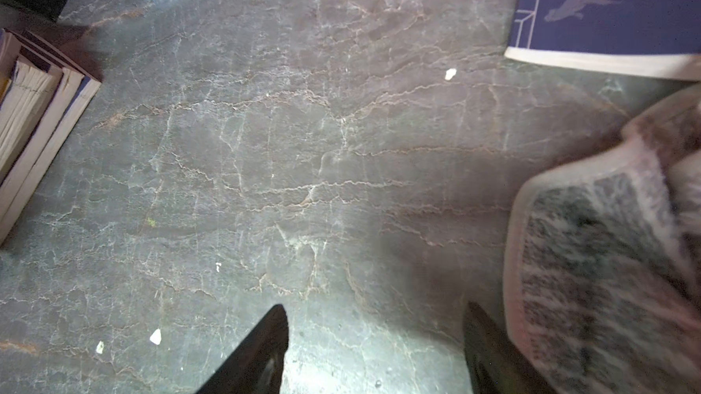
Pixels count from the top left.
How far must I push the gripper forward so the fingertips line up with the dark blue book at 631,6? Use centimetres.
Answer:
Approx. 8.4 cm.
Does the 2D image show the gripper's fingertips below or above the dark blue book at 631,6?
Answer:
The gripper's fingertips appear below the dark blue book at 631,6 in the 2D image.
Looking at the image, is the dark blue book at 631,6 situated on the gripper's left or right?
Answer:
For the dark blue book at 631,6, it's right.
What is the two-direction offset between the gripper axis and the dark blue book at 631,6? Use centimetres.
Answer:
It's 12.2 cm right and 9.7 cm up.
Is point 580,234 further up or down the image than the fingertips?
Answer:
In the image, point 580,234 appears further up.
